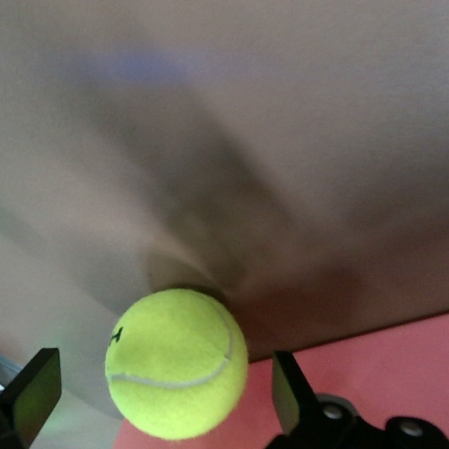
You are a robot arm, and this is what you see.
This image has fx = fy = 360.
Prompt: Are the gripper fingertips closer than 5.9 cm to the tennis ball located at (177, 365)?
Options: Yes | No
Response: Yes

